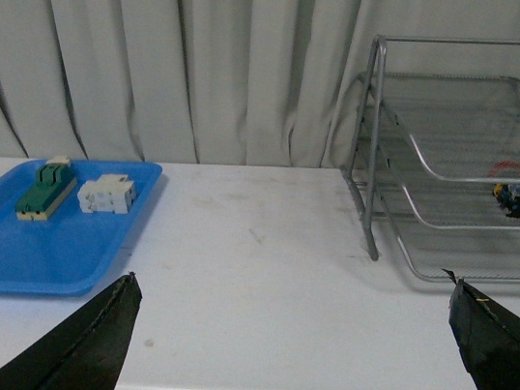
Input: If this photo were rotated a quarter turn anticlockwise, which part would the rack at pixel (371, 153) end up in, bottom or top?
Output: top
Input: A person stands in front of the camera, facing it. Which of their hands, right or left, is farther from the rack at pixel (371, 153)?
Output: right
